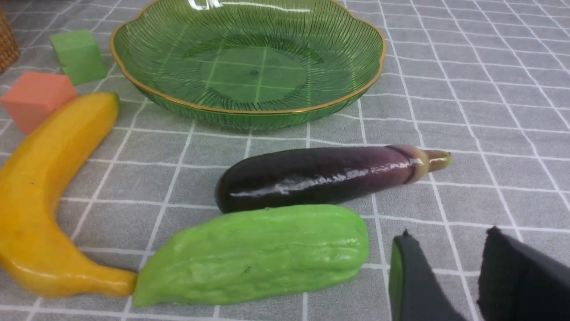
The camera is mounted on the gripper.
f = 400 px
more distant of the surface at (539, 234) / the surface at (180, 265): The surface at (539, 234)
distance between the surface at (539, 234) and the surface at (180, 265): 9.2 inches
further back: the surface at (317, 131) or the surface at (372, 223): The surface at (317, 131)
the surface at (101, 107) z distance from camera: 12.0 inches
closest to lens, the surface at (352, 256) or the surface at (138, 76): The surface at (352, 256)
